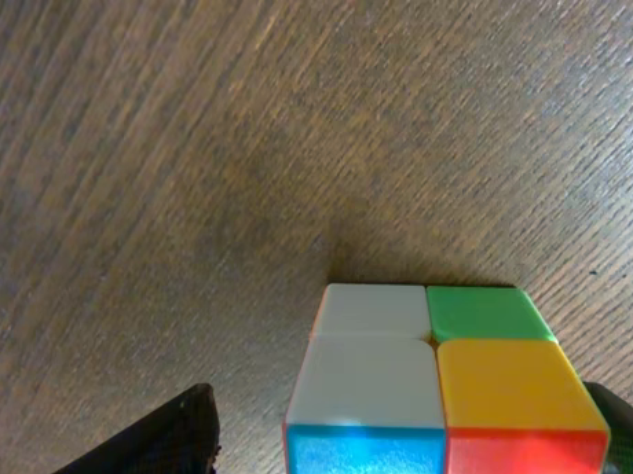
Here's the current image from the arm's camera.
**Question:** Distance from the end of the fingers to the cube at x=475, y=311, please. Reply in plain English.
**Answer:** Straight-line range from the fingertips to the cube at x=475, y=311: 1.1 in.

